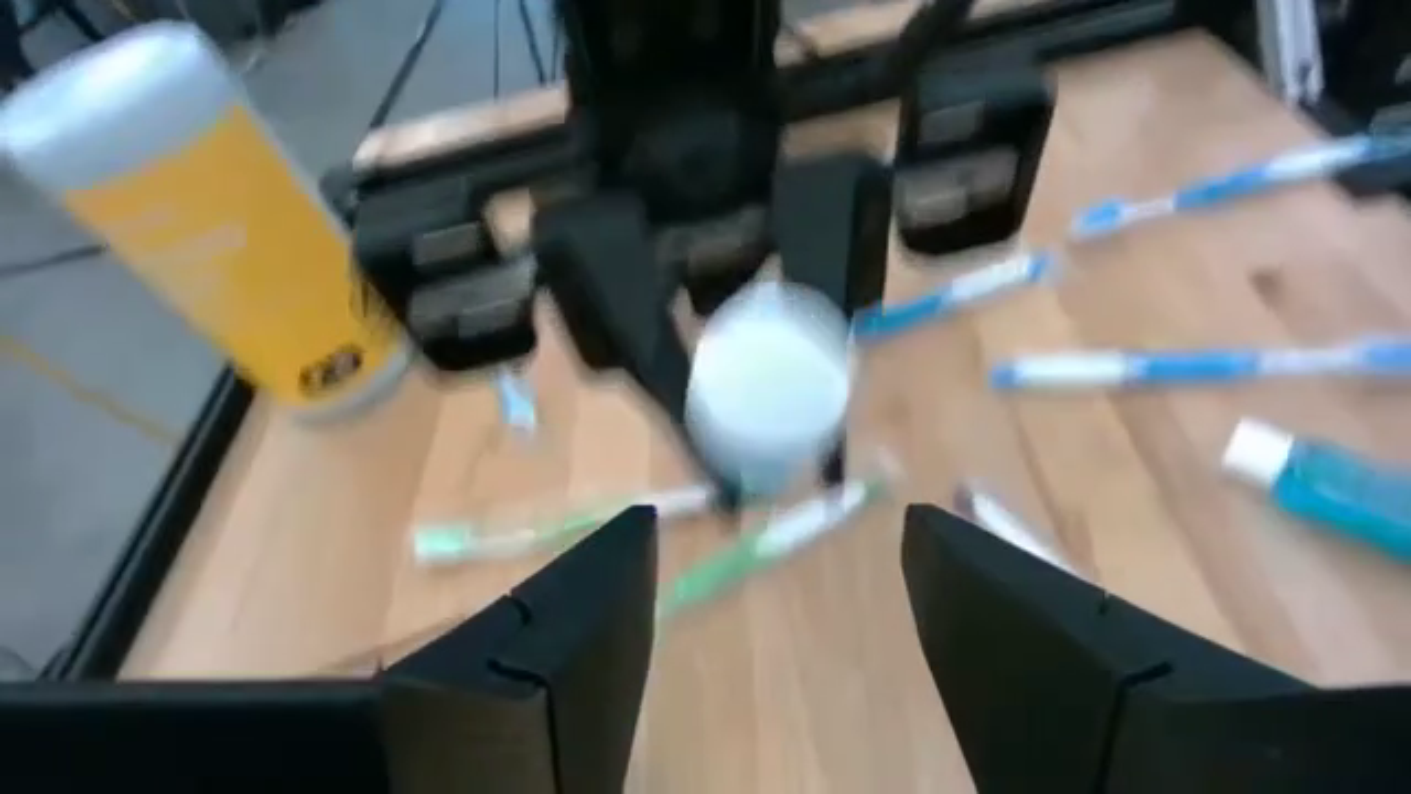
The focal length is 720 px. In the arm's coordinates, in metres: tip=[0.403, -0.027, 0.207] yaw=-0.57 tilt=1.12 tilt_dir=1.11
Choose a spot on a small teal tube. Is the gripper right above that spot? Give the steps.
Small teal tube: at (1339, 488)
Where the gripper would land: (777, 528)
Gap right in the image ≈ 0.200 m
Gap up in the image ≈ 0.105 m
Image right, in the arm's axes = (cos(yaw), sin(yaw)) = (cos(-0.57), sin(-0.57)) = (0.842, -0.540)
Image up, in the arm's axes = (-sin(yaw), cos(yaw)) = (0.540, 0.842)
Move = gap right × image right + gap up × image up = 0.200 × (0.842, -0.540) + 0.105 × (0.540, 0.842) = (0.225, -0.020) m
Target = tip + move = (0.403, -0.027) + (0.225, -0.020) = (0.628, -0.047) m
Length of the move = √(0.225² + (-0.020)²) = 0.226 m
Lined up (within 0.02 m)? 0.226 ≥ 0.02, so no
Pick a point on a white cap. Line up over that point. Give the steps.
White cap: at (1262, 444)
Where the gripper would land: (777, 528)
Gap right in the image ≈ 0.184 m
Gap up in the image ≈ 0.128 m
Image right, in the arm's axes = (cos(yaw), sin(yaw)) = (cos(-0.57), sin(-0.57)) = (0.842, -0.540)
Image up, in the arm's axes = (-sin(yaw), cos(yaw)) = (0.540, 0.842)
Move = gap right × image right + gap up × image up = 0.184 × (0.842, -0.540) + 0.128 × (0.540, 0.842) = (0.224, 0.008) m
Target = tip + move = (0.403, -0.027) + (0.224, 0.008) = (0.627, -0.019) m
Length of the move = √(0.224² + 0.008²) = 0.224 m
Lined up to begin with (within 0.02 m)? 0.224 ≥ 0.02, so no
